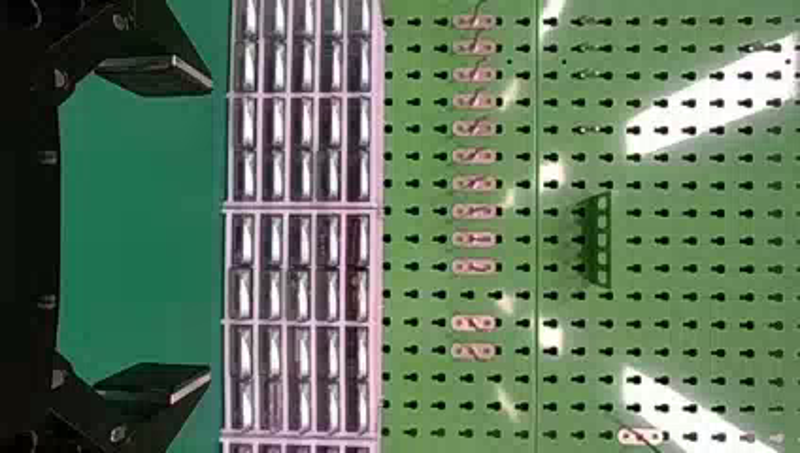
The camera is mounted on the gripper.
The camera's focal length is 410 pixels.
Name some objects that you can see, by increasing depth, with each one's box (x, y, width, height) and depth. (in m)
1. shiny metal part: [357, 328, 13, 51], 0.580 m
2. shiny metal part: [291, 272, 18, 49], 0.581 m
3. shiny metal part: [230, 268, 23, 51], 0.584 m
4. shiny metal part: [230, 327, 23, 52], 0.584 m
5. shiny metal part: [262, 272, 21, 49], 0.585 m
6. shiny metal part: [262, 215, 21, 53], 0.589 m
7. shiny metal part: [232, 215, 23, 49], 0.589 m
8. shiny metal part: [262, 149, 23, 51], 0.593 m
9. green perforated board: [383, 0, 417, 453], 0.661 m

